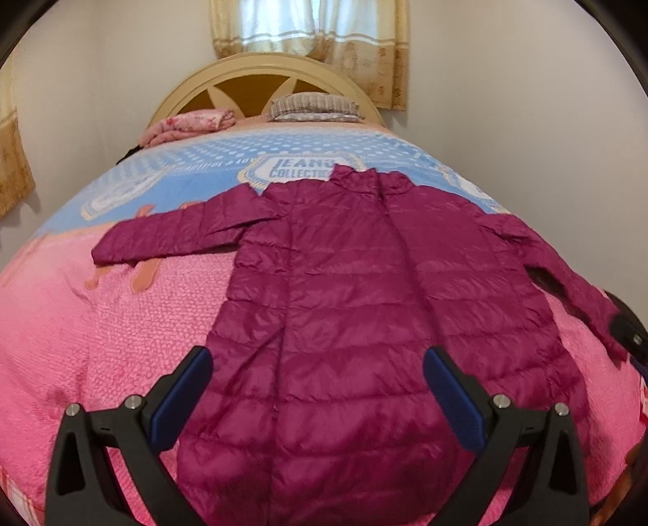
[INFO] the cream headboard at (257, 72)–the magenta quilted puffer jacket at (344, 307) distance (meters): 1.81
[INFO] the folded pink blanket at (187, 123) observed depth (meters): 1.08
[INFO] distance from camera to the point at (279, 184) (meters): 0.42
[INFO] depth of the point at (445, 148) (meters): 1.84
[INFO] depth of the magenta quilted puffer jacket at (344, 307) (meters): 0.24
